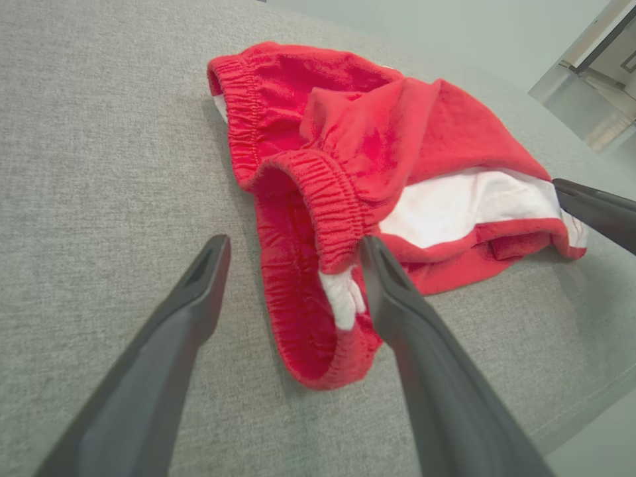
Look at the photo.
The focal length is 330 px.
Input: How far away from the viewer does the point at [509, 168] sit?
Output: about 20.3 centimetres
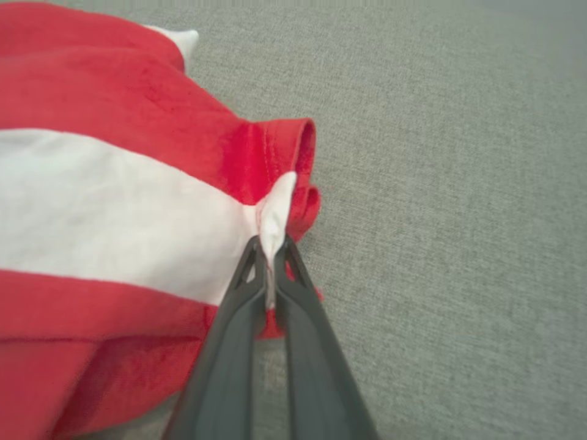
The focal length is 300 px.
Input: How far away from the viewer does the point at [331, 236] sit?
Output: about 12.3 centimetres
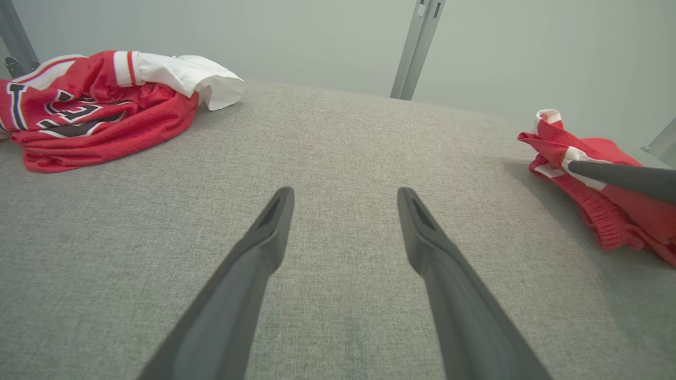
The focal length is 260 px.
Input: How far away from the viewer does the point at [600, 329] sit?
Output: about 16.5 centimetres
